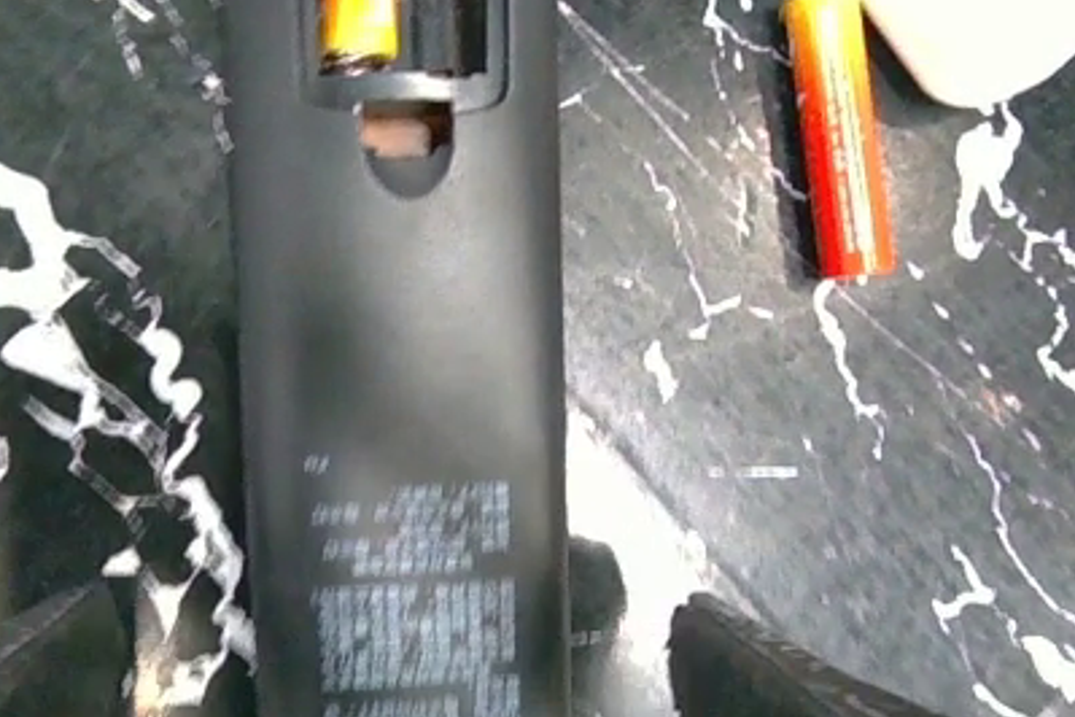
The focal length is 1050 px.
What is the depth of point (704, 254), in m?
0.16
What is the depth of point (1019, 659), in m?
0.17
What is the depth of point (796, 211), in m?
0.17
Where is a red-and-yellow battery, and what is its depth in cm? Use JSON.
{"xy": [823, 17], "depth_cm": 15.3}
